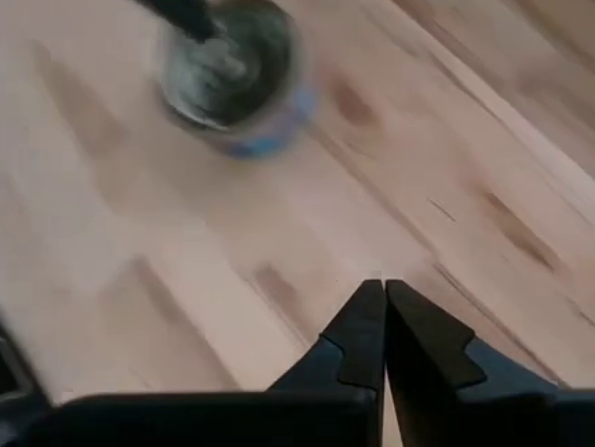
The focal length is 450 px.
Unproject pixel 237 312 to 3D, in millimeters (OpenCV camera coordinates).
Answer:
(-33, 51, 262)

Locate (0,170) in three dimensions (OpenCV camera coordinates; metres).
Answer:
(-0.197, -0.036, 0.322)

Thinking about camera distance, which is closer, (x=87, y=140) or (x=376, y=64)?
(x=376, y=64)

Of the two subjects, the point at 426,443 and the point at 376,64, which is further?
the point at 376,64

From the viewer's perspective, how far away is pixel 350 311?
0.09 m

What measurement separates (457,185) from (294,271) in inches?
4.12

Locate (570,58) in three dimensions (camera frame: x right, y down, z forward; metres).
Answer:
(0.158, -0.095, 0.242)

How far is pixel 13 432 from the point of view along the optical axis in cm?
26.1

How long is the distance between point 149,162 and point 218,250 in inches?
2.97

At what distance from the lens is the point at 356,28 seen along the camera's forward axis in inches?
10.97

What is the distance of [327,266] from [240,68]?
11.8cm

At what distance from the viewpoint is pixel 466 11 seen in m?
0.26

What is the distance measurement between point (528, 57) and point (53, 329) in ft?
1.07

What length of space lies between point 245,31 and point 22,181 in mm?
184

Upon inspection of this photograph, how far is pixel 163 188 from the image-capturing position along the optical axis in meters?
0.29

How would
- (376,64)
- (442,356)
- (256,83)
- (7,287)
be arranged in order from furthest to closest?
1. (7,287)
2. (376,64)
3. (256,83)
4. (442,356)

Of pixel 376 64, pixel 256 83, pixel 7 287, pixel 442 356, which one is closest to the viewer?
pixel 442 356

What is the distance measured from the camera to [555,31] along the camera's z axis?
0.25 meters

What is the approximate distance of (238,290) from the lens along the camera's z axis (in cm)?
26.5

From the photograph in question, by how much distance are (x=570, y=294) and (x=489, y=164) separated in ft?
0.27

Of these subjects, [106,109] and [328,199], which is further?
[106,109]

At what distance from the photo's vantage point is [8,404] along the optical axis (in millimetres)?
258

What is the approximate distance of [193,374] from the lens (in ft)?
0.86
